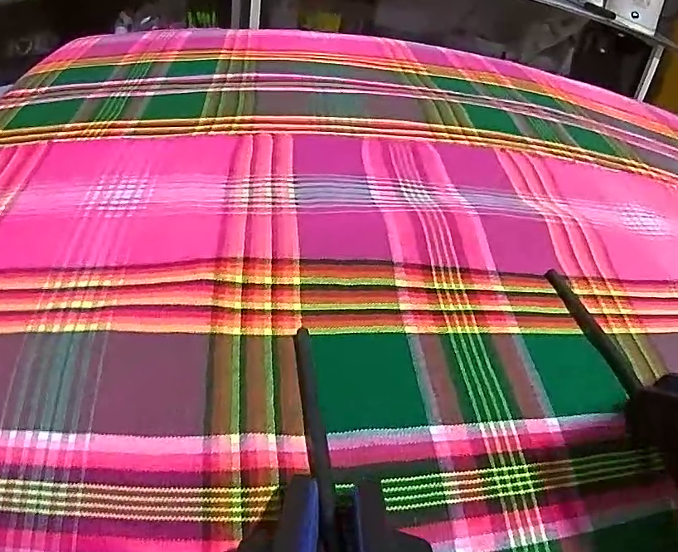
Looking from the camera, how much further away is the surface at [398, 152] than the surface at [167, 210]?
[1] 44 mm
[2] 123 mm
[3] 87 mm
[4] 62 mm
4
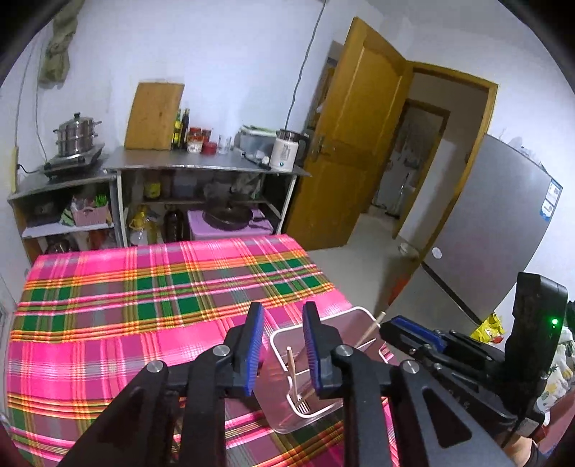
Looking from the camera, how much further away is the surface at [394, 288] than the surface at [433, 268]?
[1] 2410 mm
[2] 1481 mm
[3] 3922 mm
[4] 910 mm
4
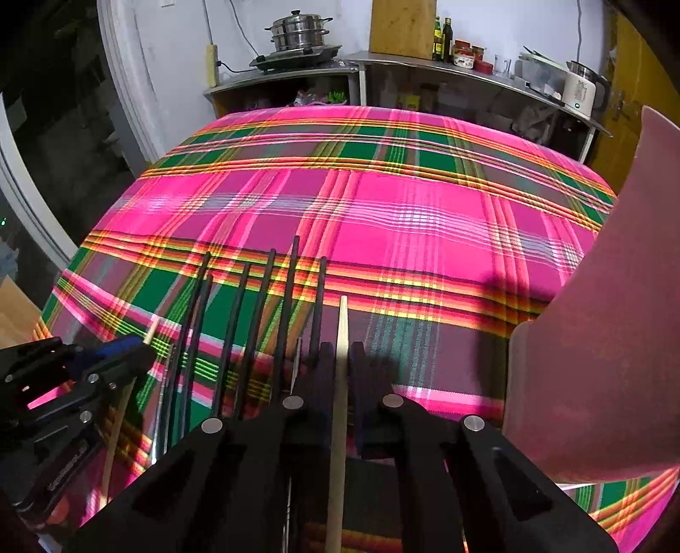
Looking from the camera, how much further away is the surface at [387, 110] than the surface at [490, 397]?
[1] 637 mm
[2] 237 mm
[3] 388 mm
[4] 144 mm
2
